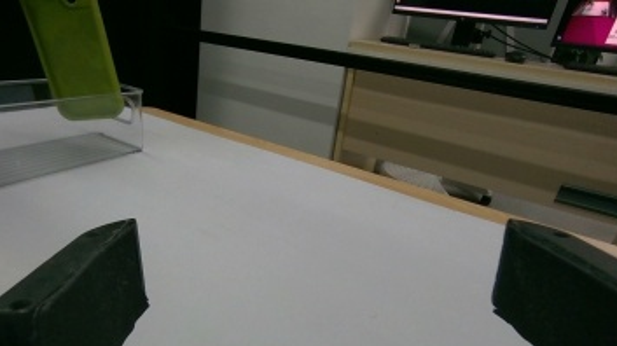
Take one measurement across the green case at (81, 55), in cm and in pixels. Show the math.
Actual size ≈ 7.3 cm
Endpoints: (43, 65), (109, 48)
Apparent size = sqrt((109 - 43)^2 + (65 - 48)^2) = 68 px
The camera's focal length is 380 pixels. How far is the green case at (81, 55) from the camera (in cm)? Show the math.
Distance from the camera = focal length * actual size / apparent size = 380 * 7.3 / 68 = 40.8 cm
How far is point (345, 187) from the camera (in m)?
0.437
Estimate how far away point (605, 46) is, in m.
1.321
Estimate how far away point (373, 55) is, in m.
1.374
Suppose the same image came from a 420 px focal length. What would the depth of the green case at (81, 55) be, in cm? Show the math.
Distance from the camera = focal length * actual size / apparent size = 420 * 7.3 / 68 = 45.1 cm
